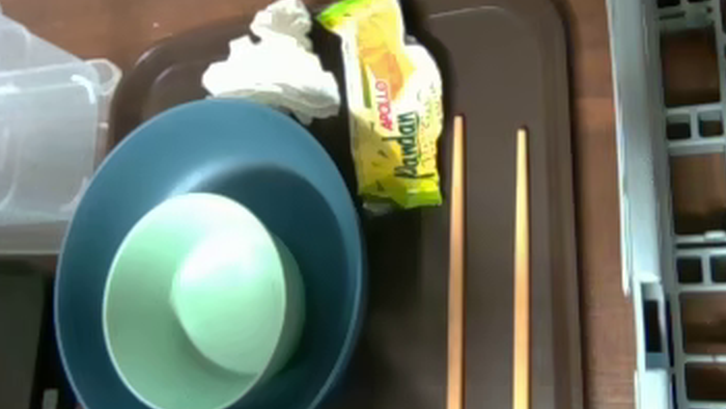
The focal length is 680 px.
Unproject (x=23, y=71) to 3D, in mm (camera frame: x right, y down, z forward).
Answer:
(-206, -81, 411)

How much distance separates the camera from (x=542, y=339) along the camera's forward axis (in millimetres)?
327

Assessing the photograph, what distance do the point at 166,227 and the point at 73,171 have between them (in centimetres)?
10.9

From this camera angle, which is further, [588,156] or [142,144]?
[142,144]

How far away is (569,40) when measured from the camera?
0.356 m

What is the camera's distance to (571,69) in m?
0.353

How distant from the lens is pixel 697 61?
319 millimetres

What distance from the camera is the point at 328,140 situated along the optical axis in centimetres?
40.1

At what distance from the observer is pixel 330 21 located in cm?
39.4

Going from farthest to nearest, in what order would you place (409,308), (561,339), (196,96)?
(196,96), (409,308), (561,339)

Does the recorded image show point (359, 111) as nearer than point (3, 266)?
Yes

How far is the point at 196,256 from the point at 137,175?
6.0 cm

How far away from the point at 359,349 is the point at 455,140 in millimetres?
125

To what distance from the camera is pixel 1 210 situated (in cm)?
39.4

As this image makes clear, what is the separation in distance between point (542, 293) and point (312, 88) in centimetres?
17.1

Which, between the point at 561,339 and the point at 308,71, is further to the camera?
the point at 308,71

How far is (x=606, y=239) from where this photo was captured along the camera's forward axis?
325 mm

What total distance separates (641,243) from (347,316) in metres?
0.156

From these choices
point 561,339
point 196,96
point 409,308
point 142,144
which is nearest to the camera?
point 561,339

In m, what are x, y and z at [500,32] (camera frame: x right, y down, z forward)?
(0.075, -0.094, 0.369)

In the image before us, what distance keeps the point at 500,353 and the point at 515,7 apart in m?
0.185

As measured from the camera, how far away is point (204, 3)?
46.6 cm

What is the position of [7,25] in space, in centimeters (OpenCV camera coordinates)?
(-21.0, -10.5, 39.9)
